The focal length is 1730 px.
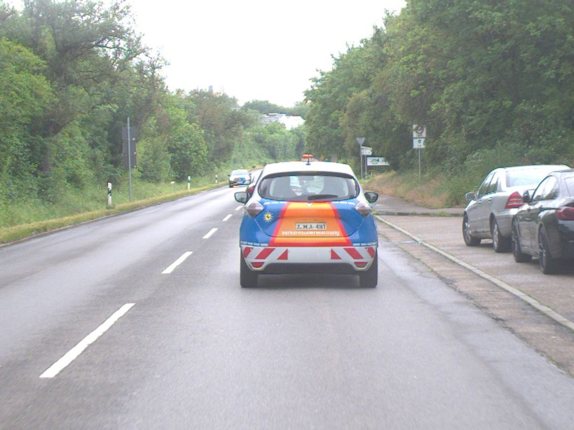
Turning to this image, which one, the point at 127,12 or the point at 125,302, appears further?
the point at 127,12

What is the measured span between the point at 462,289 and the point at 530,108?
37.6m

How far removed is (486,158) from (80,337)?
43.1 metres

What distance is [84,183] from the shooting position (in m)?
75.7

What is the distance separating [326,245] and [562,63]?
3315 cm

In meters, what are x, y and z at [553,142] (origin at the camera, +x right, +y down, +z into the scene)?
(8.31, -2.26, 53.99)

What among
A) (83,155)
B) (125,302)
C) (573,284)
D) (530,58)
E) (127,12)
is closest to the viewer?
(125,302)

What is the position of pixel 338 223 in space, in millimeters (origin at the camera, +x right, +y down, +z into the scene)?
(602, 92, 20263)

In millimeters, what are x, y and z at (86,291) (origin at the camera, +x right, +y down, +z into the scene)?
(-2518, 951, 21828)

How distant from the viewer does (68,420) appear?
10.4 metres

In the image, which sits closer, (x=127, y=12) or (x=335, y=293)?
(x=335, y=293)

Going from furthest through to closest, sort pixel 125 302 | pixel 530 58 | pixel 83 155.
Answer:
pixel 83 155
pixel 530 58
pixel 125 302

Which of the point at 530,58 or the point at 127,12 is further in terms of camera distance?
the point at 127,12

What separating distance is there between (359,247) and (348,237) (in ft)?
0.59

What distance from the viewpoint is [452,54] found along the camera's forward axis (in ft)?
197

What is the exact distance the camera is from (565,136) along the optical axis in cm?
5331

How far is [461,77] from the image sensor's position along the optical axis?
65330 millimetres

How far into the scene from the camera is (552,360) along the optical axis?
14.0 metres

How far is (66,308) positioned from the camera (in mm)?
19328

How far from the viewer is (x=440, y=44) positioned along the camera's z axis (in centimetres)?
6863

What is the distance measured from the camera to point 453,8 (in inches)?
2134

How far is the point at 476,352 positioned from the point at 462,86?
43.6 m

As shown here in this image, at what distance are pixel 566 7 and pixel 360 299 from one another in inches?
1303
